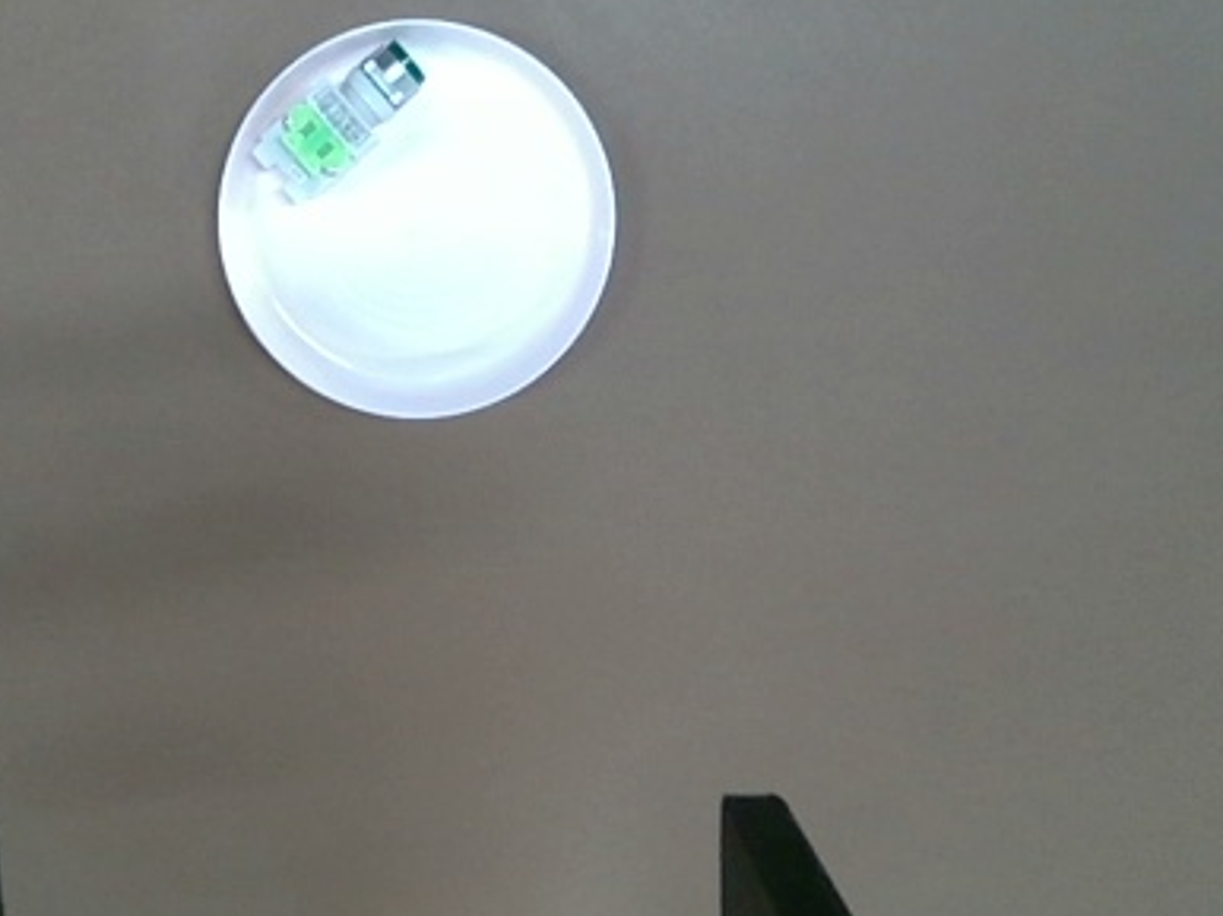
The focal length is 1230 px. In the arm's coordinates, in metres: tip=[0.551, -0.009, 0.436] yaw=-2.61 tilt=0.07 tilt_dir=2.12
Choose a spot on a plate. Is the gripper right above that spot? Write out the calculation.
Plate: pixel (422, 290)
Spot straight below the gripper: (408, 334)
Gap right in the picture ~ 0.008 m
Gap up in the picture ~ 0.021 m
Picture right, in the arm's axes = (cos(yaw), sin(yaw)) = (cos(-2.61), sin(-2.61)) = (-0.862, -0.507)
Picture up, in the arm's axes = (-sin(yaw), cos(yaw)) = (0.507, -0.862)
Move = gap right * picture right + gap up * picture up = 0.008 * (-0.862, -0.507) + 0.021 * (0.507, -0.862) = (0.004, -0.022) m
Goal = tip + move = (0.551, -0.009) + (0.004, -0.022) = (0.555, -0.031) m
Length of the move = sqrt(0.004**2 + (-0.022)**2) = 0.022 m
Lined up (within 0.02 m)? 0.022 >= 0.02, so no
